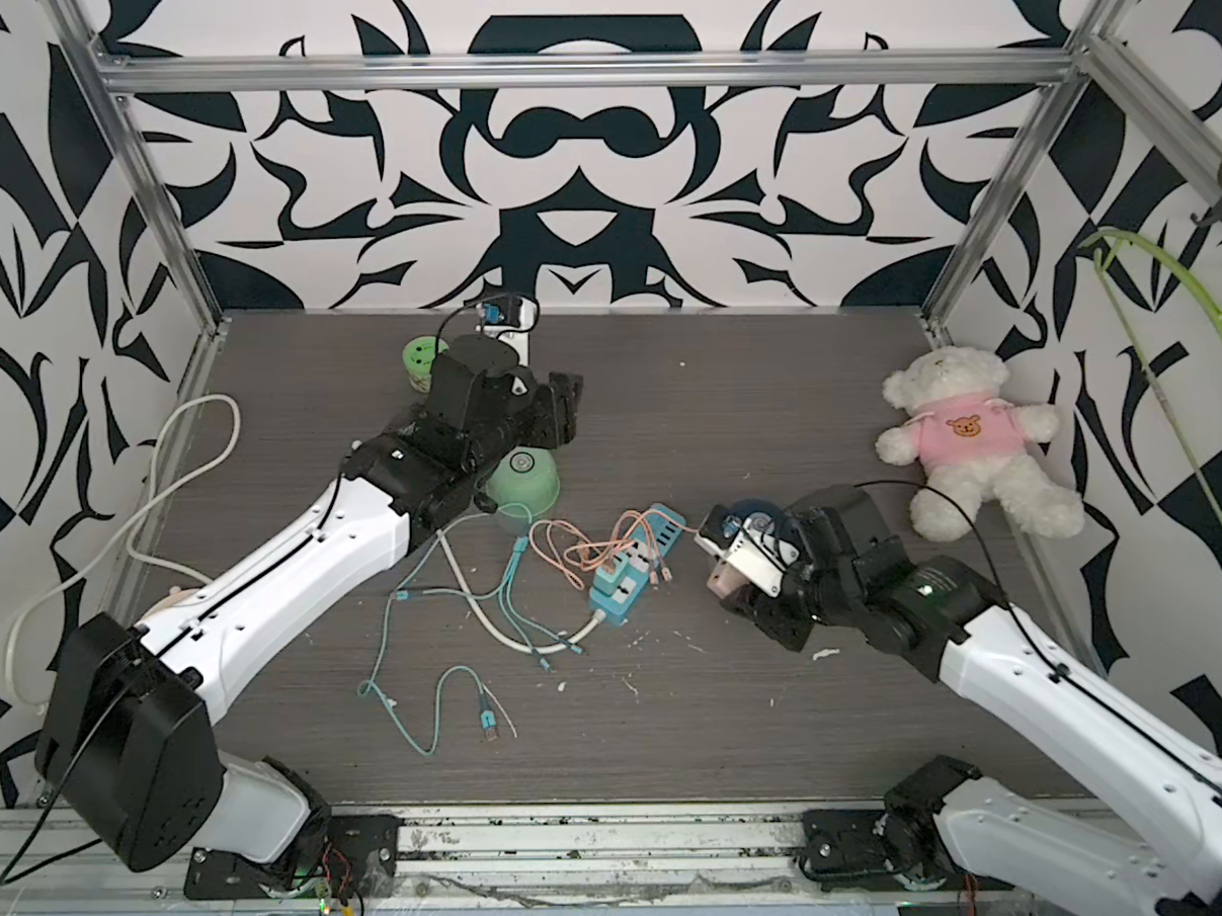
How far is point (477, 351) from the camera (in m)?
0.606
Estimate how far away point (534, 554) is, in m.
0.902
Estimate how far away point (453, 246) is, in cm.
116.2
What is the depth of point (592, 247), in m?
1.174
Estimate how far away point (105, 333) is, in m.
0.992
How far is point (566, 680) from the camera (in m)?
0.864
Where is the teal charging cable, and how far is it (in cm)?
(483, 553), 94.7 cm
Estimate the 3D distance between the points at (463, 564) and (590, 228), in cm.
52.9
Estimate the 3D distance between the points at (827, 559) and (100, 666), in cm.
52.6
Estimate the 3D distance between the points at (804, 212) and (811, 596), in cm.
65.4
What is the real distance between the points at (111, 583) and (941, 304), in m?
1.276
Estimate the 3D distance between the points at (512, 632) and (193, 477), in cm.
47.9
